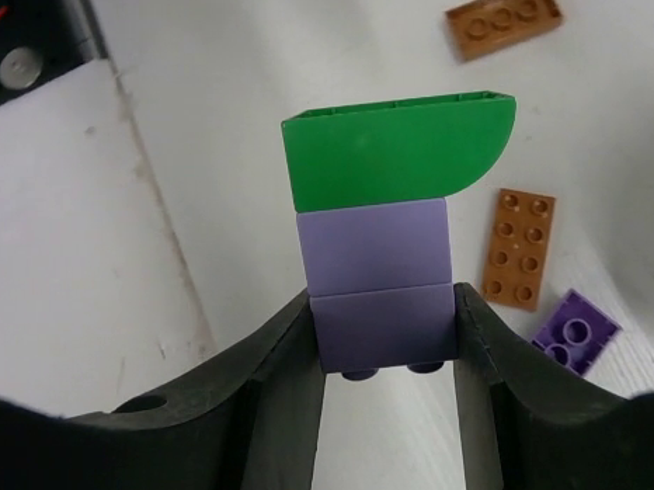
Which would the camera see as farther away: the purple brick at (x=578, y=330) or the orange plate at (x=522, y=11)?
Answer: The orange plate.
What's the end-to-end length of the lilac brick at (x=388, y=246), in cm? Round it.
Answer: 3 cm.
